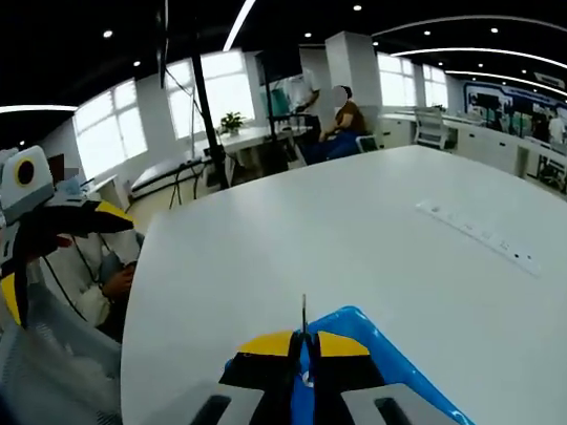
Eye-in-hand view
Query: I want to know how far the surface at x=467, y=330 is from the camera.
Result: 0.15m
Query: Tell me the distance from the viewpoint to the surface at x=460, y=217.
Result: 0.33m
Query: depth from camera for the surface at x=265, y=162
Result: 2.74m
Query: Tell me the distance from the viewpoint to the surface at x=435, y=73.
Result: 4.34m
Query: Which of the surface at x=426, y=91 and the surface at x=465, y=327 is the camera farther from?
Result: the surface at x=426, y=91
Query: What's the depth to the surface at x=266, y=152?
Result: 2.66m
